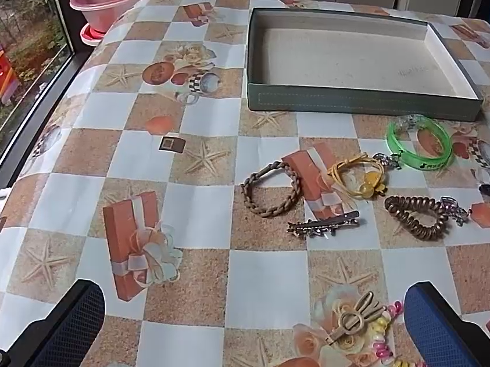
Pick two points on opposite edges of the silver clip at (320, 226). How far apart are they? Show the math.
Actual size ~ 6.2 cm
Opposite edges: (289, 232), (360, 219)
Size in the image = sqrt((360 - 289)**2 + (232 - 219)**2) = 72 px
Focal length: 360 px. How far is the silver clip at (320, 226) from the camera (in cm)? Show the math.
Depth = focal length * actual size / size in the image = 360 * 6.2 / 72 = 31.0 cm
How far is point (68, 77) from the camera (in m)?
1.110
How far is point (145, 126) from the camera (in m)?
0.373
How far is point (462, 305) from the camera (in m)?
0.246
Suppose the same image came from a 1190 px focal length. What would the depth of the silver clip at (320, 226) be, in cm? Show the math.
Depth = focal length * actual size / size in the image = 1190 * 6.2 / 72 = 102.5 cm
